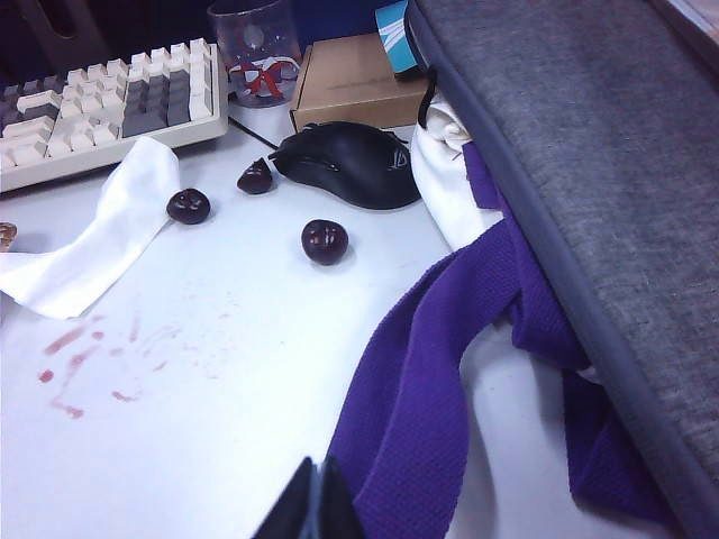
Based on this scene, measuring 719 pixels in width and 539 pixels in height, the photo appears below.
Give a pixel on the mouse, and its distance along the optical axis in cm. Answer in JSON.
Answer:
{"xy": [348, 163], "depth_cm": 35.7}

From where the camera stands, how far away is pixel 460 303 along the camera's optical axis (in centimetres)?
23.1

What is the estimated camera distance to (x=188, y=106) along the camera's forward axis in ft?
1.46

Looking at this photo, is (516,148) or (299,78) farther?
(299,78)

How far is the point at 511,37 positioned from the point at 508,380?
19.0 cm

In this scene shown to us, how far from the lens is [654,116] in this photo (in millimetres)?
229

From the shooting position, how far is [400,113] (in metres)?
0.44

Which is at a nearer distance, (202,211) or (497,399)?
(497,399)

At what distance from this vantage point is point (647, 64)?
0.835 ft

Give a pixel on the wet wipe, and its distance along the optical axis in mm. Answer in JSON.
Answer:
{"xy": [101, 241], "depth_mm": 356}

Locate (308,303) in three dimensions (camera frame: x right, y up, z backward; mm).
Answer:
(-33, -21, -296)

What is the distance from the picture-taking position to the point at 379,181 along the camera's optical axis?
347mm

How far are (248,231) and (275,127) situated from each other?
0.16 meters

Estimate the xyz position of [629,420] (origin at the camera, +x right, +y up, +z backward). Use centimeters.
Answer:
(7.9, -4.6, -15.4)

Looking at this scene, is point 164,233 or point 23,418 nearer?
point 23,418

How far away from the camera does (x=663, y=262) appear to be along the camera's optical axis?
175 mm

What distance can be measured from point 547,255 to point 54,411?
0.25 metres

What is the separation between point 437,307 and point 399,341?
0.90 inches

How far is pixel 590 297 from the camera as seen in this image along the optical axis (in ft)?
0.56

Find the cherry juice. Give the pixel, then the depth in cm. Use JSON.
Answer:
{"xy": [78, 361], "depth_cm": 28.8}
